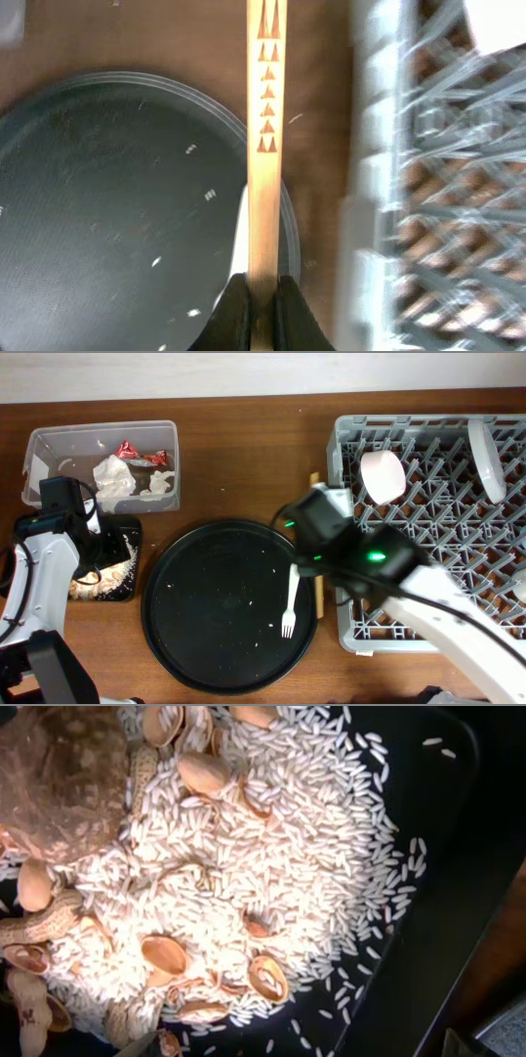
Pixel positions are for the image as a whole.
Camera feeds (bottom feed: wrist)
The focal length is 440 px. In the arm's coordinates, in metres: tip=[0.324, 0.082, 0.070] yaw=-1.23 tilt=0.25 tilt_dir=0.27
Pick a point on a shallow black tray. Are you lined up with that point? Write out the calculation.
Shallow black tray: pixel (485, 777)
Where the gripper would land: (303, 947)
Error right in the picture ≈ 0.063 m
Error up in the picture ≈ 0.064 m
Picture right, in the arm's axes = (cos(yaw), sin(yaw)) = (cos(-1.23), sin(-1.23)) = (0.334, -0.942)
Picture up, in the arm's axes = (-sin(yaw), cos(yaw)) = (0.942, 0.334)
Move = error right · picture right + error up · picture up = 0.063 · (0.334, -0.942) + 0.064 · (0.942, 0.334) = (0.081, -0.038) m
New position = tip + move = (0.324, 0.082) + (0.081, -0.038) = (0.405, 0.044) m
Distance to move = √(0.081² + (-0.038)²) = 0.089 m
Lined up (within 0.02 m)? 0.089 ≥ 0.02, so no
